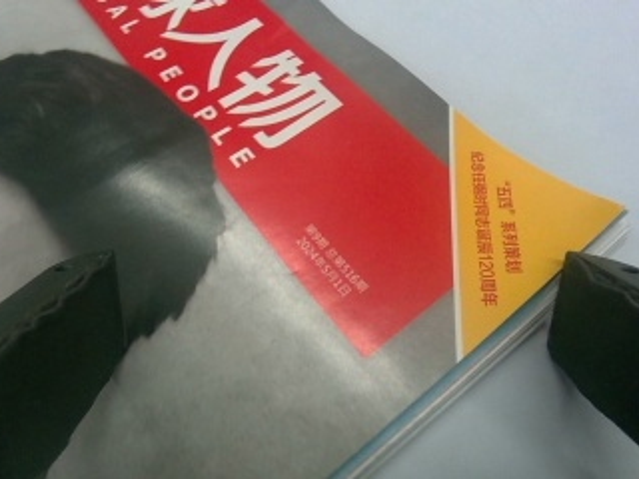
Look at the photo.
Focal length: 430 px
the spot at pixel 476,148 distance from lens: 12cm.
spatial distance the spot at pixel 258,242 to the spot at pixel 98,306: 4cm.
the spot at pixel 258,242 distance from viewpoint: 11cm.
